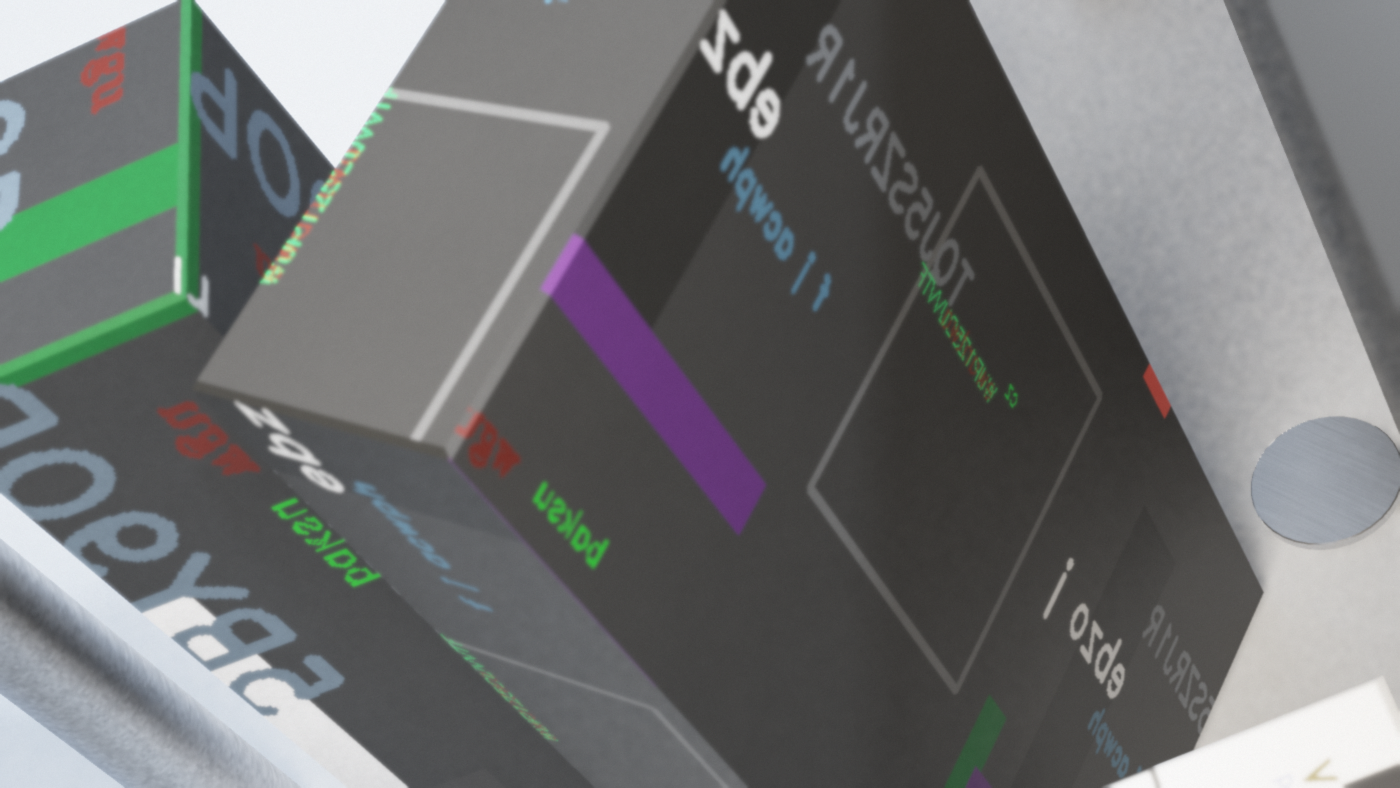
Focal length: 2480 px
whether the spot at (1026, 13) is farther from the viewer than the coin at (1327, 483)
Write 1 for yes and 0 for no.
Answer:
1
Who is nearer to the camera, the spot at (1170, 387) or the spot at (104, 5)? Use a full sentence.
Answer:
Of the two, the spot at (1170, 387) and the spot at (104, 5), the one nearest the camera is the spot at (1170, 387).
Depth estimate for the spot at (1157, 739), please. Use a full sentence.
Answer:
The spot at (1157, 739) lies at roughly 37.1 cm from the camera.
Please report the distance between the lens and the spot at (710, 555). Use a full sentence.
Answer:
Judging by eye, the spot at (710, 555) is 26.9 cm from the camera.
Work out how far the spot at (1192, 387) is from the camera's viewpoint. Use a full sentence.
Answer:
The camera sees the spot at (1192, 387) at a depth of 42.1 cm.
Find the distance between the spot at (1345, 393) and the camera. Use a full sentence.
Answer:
In this image, the depth of the spot at (1345, 393) is roughly 40.8 cm.
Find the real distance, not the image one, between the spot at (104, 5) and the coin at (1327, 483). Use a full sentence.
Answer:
The 3D distance between the spot at (104, 5) and the coin at (1327, 483) comes to 35.9 cm.
